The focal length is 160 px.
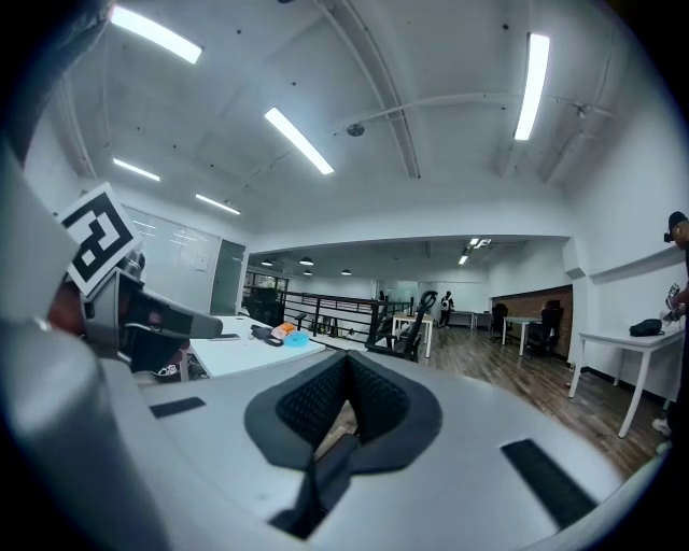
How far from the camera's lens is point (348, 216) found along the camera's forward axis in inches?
137.30

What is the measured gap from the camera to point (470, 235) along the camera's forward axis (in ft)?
7.259

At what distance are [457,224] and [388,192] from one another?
1.494 m

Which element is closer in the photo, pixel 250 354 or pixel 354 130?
pixel 250 354

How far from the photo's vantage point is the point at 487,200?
210.4 centimetres

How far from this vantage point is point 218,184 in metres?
3.929

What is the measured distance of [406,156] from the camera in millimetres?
2385

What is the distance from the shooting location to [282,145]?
106.77 inches

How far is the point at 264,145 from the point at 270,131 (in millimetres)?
448

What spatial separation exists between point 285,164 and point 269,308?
332.4cm

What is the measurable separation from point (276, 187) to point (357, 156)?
8.425 ft

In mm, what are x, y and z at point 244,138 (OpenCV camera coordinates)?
(-2110, -2802, 2478)

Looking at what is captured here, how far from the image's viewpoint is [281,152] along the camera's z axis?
288.5 centimetres

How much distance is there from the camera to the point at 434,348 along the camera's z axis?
3.293 meters

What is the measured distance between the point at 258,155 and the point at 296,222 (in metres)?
1.953

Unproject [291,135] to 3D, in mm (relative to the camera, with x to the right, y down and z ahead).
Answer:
(-679, -1700, 1596)

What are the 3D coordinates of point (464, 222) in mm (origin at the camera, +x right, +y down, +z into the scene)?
(1958, -833, 2281)

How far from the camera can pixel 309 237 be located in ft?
13.151

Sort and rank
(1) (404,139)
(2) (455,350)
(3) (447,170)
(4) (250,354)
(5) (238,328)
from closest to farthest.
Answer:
(4) (250,354)
(5) (238,328)
(1) (404,139)
(3) (447,170)
(2) (455,350)

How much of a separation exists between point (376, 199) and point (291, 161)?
2077 millimetres

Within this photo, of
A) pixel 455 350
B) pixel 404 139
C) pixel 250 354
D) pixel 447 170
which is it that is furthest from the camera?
pixel 455 350

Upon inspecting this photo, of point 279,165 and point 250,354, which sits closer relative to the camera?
point 250,354

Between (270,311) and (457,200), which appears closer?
(270,311)
